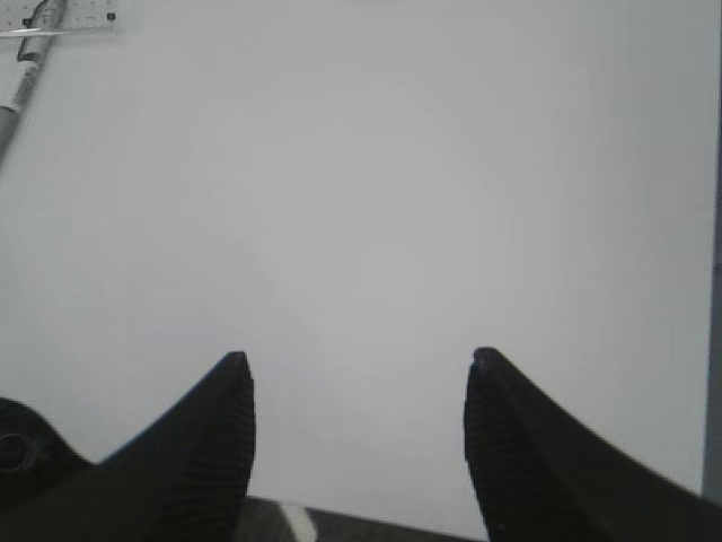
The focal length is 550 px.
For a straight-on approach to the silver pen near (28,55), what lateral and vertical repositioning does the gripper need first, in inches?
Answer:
Left by 7.8 inches; up by 1.6 inches.
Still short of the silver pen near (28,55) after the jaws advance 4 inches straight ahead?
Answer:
Yes.
